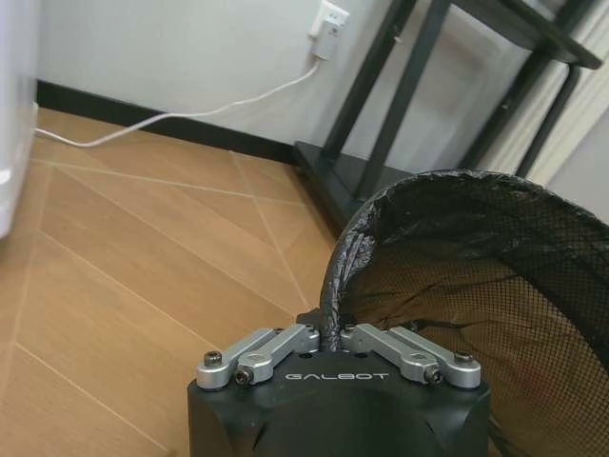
Q1. How far off is the surface at (39, 200) from whoever took this picture?
A1. 23.2 inches

Q2. Tell me how far into the scene the surface at (543, 108) sits, measured from the camera.
A2. 47.3 inches

Q3. How far are the surface at (213, 82) and the surface at (550, 72) from each other?
A3. 40.1 inches

Q4. checking depth order, the surface at (447, 74) or the surface at (68, 366) nearer the camera?
A4. the surface at (68, 366)

